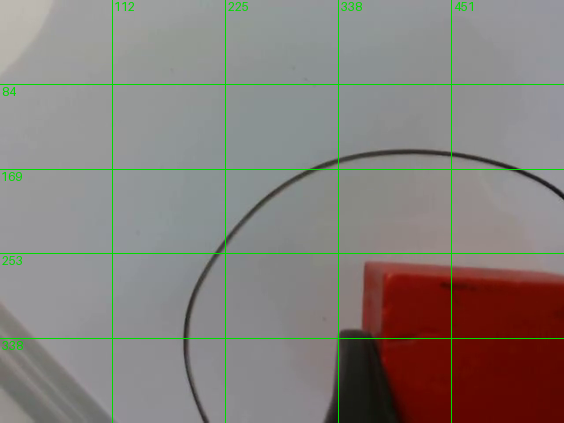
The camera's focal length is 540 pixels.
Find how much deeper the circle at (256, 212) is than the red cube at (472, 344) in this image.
approx. 5.1 cm
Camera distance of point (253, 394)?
approx. 15.2 cm
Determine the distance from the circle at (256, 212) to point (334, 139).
approx. 3.0 cm
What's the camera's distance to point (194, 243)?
approx. 15.5 cm
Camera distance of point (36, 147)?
approx. 16.1 cm
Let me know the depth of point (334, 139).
approx. 15.3 cm
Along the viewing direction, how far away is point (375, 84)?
approx. 15.2 cm
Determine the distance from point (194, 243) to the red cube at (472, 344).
approx. 8.2 cm
